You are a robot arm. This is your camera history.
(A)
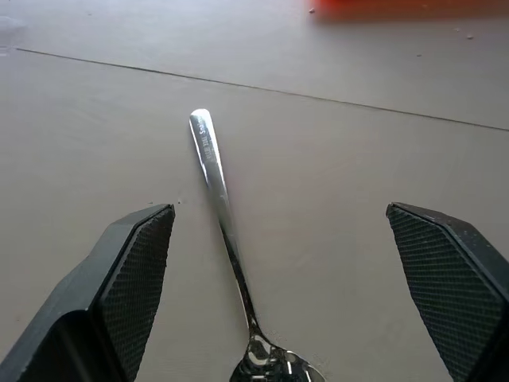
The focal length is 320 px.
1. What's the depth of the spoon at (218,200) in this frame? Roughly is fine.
164 millimetres
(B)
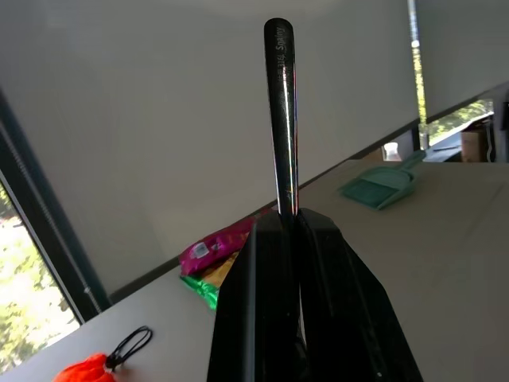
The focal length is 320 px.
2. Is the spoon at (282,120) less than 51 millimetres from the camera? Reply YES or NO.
NO
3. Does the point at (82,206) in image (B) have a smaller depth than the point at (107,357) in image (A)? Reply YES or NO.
NO
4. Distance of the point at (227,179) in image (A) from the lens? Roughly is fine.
172 millimetres
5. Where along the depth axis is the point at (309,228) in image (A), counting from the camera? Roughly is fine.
151 millimetres
